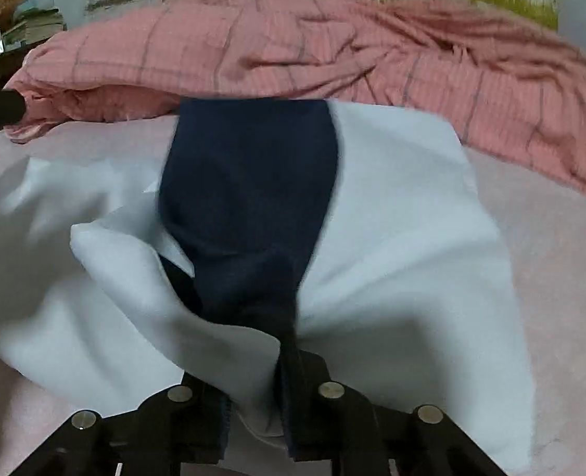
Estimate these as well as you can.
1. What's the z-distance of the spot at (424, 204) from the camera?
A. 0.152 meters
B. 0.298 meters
A. 0.152 meters
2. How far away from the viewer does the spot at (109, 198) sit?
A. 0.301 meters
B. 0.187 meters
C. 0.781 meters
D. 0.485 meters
B. 0.187 meters
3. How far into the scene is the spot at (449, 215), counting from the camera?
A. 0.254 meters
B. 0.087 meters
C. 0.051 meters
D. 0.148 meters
D. 0.148 meters
